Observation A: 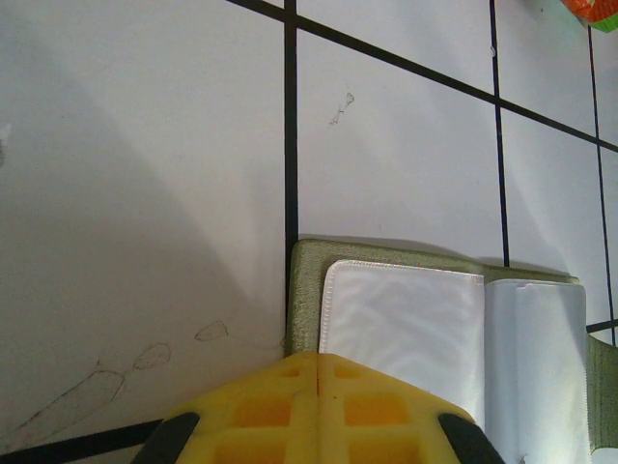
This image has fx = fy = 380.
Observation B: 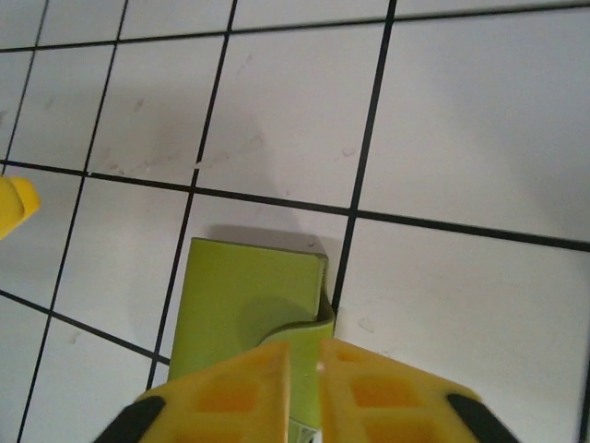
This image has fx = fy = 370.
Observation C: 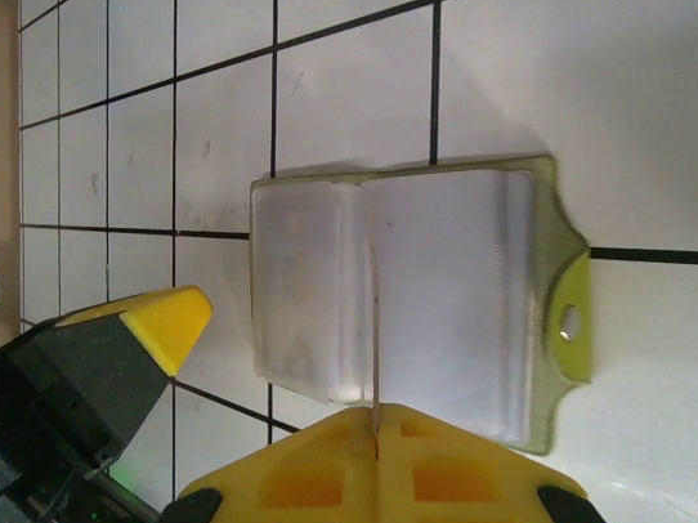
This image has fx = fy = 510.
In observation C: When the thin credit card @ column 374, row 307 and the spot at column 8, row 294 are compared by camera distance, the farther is the spot at column 8, row 294.
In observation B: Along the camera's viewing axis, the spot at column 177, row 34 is 241mm out.
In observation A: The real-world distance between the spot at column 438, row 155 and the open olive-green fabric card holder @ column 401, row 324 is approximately 61mm.
